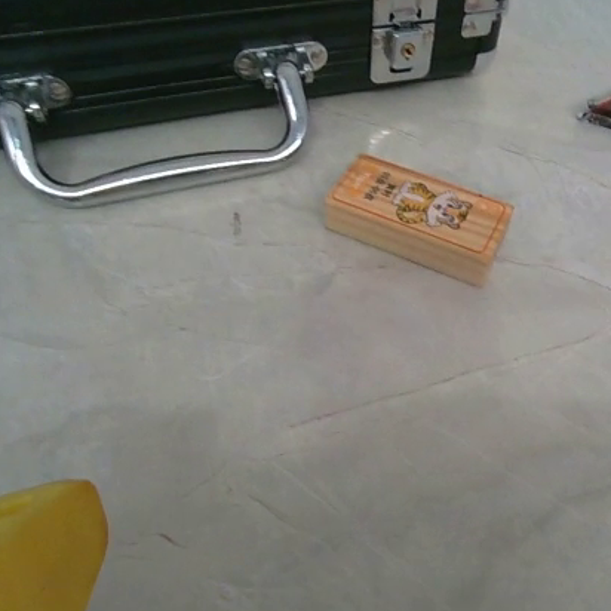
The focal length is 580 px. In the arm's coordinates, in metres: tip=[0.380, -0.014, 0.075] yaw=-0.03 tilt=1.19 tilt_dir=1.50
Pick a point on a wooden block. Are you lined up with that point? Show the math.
Wooden block: pixel (417, 217)
Where the gripper would land if lowered vertically: (375, 605)
Error right in the image ≈ 0.012 m
Error up in the image ≈ 0.113 m
Image right, in the arm's axes = (cos(yaw), sin(yaw)) = (cos(-0.03), sin(-0.03)) = (1.000, -0.030)
Image up, in the arm's axes = (-sin(yaw), cos(yaw)) = (0.030, 1.000)
Move = error right × image right + error up × image up = 0.012 × (1.000, -0.030) + 0.113 × (0.030, 1.000) = (0.015, 0.113) m
Target = tip + move = (0.380, -0.014) + (0.015, 0.113) = (0.395, 0.099) m
Distance to move = √(0.015² + 0.113²) = 0.114 m
Lined up (within 0.02 m)? 0.114 ≥ 0.02, so no
